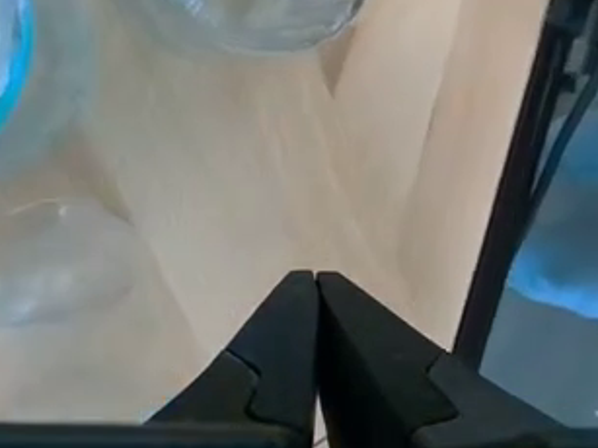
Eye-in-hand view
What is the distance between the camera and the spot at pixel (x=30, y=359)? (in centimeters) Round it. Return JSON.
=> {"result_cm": 22}
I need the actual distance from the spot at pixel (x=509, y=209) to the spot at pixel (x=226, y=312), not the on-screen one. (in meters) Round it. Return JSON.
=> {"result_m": 0.18}
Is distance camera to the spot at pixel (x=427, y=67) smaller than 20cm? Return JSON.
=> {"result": false}
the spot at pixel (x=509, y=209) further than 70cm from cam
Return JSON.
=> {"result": false}
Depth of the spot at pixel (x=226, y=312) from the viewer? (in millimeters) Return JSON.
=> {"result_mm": 247}
